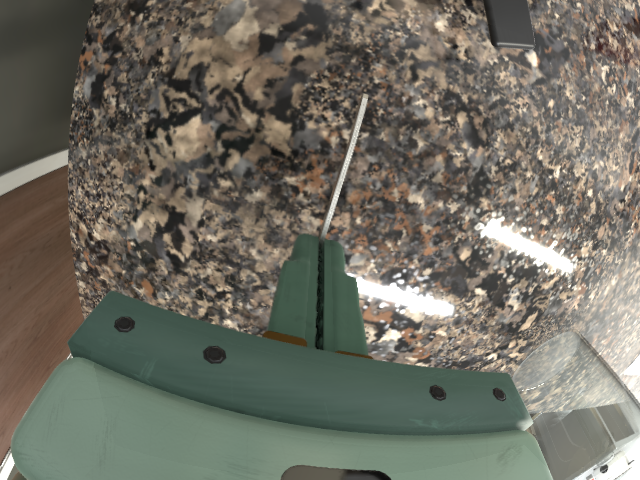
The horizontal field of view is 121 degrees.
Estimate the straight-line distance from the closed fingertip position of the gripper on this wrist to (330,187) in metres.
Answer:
0.04

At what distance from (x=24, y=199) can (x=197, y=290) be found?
2.720ft

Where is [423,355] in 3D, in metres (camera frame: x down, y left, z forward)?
(0.100, -0.090, 0.240)

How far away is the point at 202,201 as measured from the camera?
18.0cm

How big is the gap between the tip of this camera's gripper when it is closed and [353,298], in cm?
4.8

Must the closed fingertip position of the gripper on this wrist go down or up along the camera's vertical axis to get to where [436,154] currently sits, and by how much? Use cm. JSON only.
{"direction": "up", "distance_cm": 5.7}

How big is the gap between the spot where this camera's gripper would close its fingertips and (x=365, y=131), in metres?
0.07

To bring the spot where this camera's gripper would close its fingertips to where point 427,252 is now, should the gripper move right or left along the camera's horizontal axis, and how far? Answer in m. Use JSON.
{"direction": "right", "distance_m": 0.074}

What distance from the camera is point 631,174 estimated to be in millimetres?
159

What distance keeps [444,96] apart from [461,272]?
12.1 cm

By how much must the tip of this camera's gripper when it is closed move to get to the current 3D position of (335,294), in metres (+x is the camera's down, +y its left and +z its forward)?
(0.012, -0.008, -0.045)

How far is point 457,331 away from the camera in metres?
0.23

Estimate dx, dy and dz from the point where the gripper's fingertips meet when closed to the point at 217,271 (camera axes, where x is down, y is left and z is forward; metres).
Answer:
(0.015, 0.070, 0.050)

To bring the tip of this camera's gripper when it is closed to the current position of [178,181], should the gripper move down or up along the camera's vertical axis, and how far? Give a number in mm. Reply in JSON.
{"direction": "up", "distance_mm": 44}

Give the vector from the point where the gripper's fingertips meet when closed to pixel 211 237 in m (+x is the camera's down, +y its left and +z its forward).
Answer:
(-0.009, 0.069, 0.039)

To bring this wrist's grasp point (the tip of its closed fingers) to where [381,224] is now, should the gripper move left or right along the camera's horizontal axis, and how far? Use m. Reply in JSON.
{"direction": "right", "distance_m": 0.040}

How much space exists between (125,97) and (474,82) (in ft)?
0.69

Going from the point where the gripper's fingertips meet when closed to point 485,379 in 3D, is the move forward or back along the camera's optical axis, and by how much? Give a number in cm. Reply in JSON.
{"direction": "back", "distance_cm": 8.5}

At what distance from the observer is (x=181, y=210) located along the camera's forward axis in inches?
7.19

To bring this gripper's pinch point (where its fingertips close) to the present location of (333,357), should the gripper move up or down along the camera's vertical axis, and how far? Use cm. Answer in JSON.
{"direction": "down", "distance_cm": 1.9}
